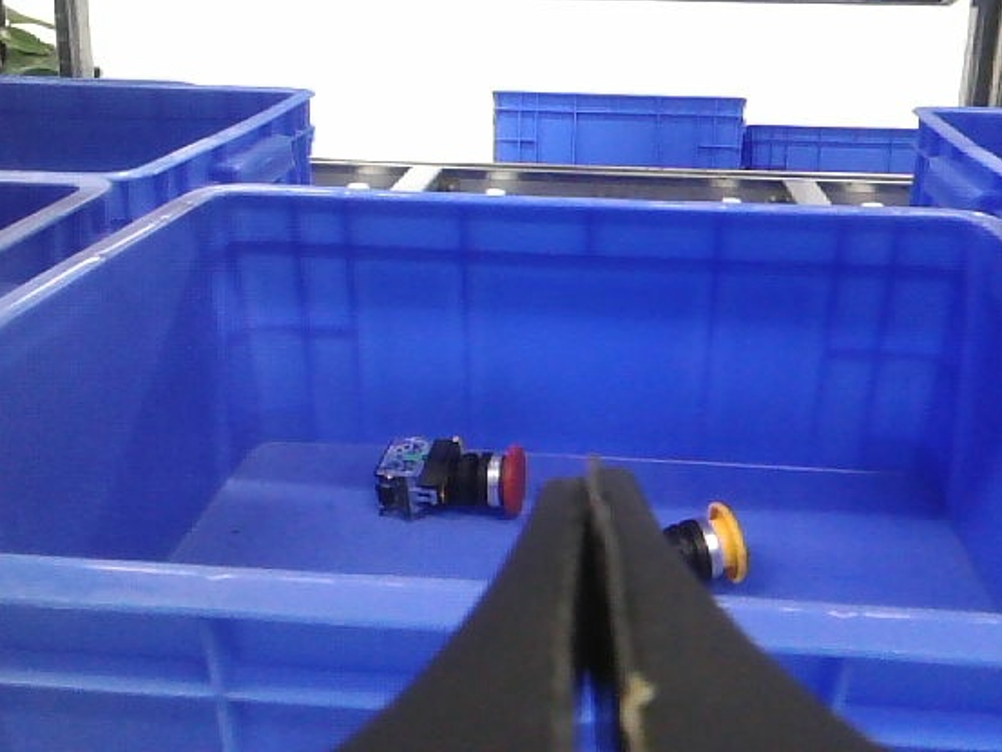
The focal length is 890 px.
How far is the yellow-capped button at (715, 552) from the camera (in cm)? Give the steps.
Physical size ~ 3.4 cm
Endpoints: (697, 519), (732, 583)
Apparent size = sqrt((732 - 697)**2 + (583 - 519)**2) = 73 px
Depth = focal length * physical size / apparent size = 890 * 3.4 / 73 = 41.5 cm
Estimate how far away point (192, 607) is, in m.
0.192
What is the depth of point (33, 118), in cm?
82.1
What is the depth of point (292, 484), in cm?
50.5
